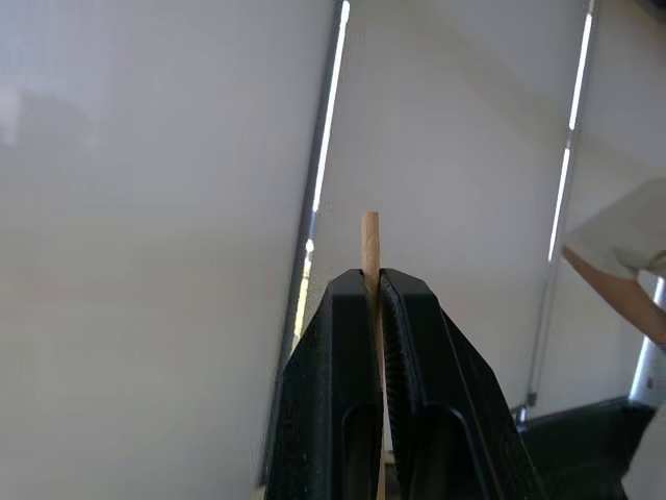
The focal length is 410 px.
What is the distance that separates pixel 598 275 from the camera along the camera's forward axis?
0.81 metres

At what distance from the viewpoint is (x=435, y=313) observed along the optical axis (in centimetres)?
7.6

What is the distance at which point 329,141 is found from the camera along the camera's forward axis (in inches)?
33.32

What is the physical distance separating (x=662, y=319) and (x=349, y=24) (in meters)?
0.85

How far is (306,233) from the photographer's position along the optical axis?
839 mm

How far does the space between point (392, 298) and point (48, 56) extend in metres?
0.69

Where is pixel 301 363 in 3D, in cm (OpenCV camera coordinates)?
(-0.5, 1.8, 6.8)

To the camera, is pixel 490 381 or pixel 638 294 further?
pixel 638 294

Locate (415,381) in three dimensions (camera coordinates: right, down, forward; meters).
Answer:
(0.013, 0.020, 0.064)

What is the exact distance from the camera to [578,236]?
0.83m

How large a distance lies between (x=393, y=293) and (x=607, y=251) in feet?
2.92

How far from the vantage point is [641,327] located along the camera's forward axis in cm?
79.6

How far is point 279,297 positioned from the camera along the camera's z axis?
82.3 cm

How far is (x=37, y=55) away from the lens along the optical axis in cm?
55.8

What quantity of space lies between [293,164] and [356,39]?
30.0 centimetres

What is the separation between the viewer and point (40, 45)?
558 millimetres

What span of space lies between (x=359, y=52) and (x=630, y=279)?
27.90 inches

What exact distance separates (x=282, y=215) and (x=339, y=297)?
0.73m

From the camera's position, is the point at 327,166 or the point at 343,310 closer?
the point at 343,310

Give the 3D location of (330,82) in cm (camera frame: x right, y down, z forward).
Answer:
(-0.1, -34.0, 82.3)
